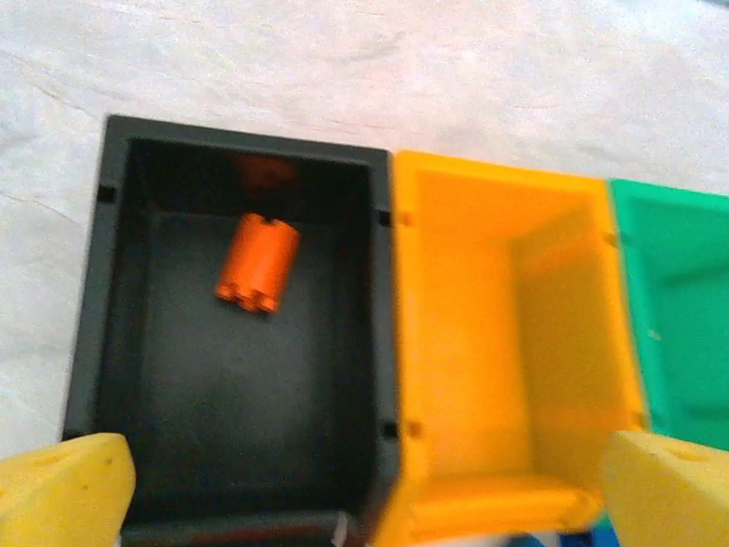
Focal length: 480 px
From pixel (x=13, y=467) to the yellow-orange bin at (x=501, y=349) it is 26cm.
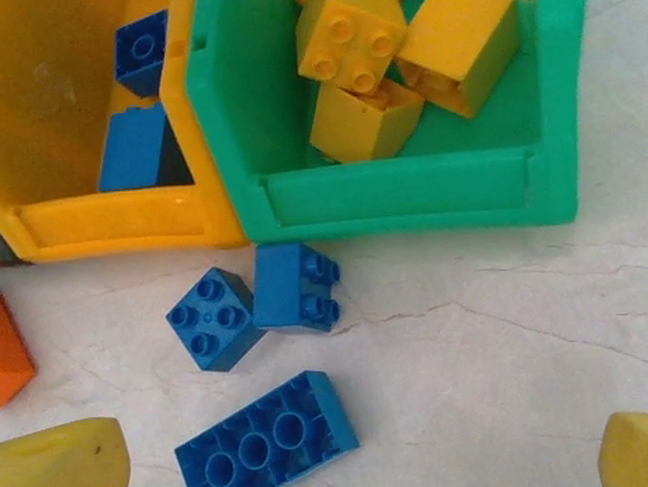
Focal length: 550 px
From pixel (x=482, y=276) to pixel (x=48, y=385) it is 22cm.
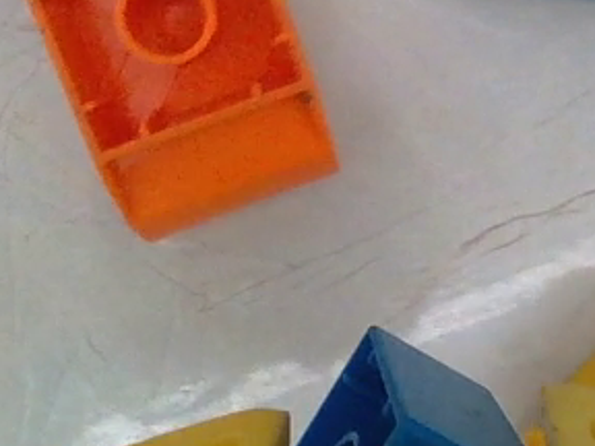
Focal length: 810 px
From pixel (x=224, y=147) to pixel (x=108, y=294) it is 4cm.
